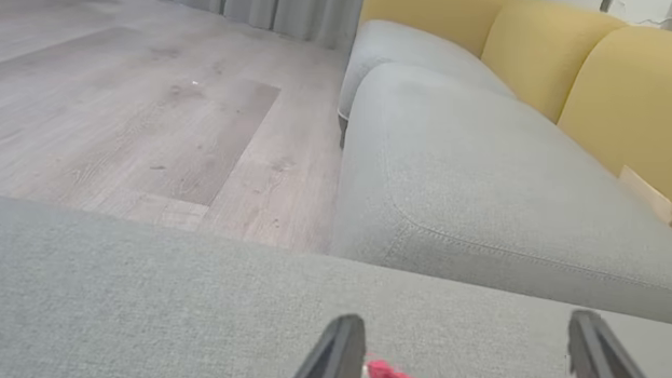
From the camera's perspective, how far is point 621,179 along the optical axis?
1.122 metres

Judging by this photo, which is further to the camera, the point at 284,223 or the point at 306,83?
the point at 306,83

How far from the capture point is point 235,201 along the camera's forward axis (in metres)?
1.320

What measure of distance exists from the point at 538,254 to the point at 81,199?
3.046 ft

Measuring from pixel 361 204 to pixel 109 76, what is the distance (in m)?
1.483

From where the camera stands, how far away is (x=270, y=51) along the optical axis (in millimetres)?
3095

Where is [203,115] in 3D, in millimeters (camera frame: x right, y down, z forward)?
(-397, -219, 1836)

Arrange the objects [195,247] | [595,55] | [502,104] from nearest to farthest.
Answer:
[195,247], [502,104], [595,55]

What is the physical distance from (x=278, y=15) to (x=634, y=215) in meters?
3.237

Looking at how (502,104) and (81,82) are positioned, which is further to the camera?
(81,82)

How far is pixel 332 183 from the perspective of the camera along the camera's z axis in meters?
1.569

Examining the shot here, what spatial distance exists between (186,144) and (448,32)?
5.501ft

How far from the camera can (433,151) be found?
80.9cm

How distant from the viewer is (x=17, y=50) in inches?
77.33

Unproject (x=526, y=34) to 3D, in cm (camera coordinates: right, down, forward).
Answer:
(74.6, -61.6, 209.0)

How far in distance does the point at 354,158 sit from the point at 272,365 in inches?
30.07

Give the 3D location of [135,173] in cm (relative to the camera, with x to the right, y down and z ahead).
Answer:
(-44.0, -2.7, 134.0)

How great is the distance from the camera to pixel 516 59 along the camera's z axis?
210.3 centimetres

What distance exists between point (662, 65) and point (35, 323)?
1.264 m

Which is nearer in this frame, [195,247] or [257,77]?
[195,247]

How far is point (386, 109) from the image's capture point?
108.0 cm

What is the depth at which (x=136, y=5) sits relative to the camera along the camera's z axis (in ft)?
10.478

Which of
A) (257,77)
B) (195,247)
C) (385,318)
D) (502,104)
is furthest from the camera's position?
(257,77)
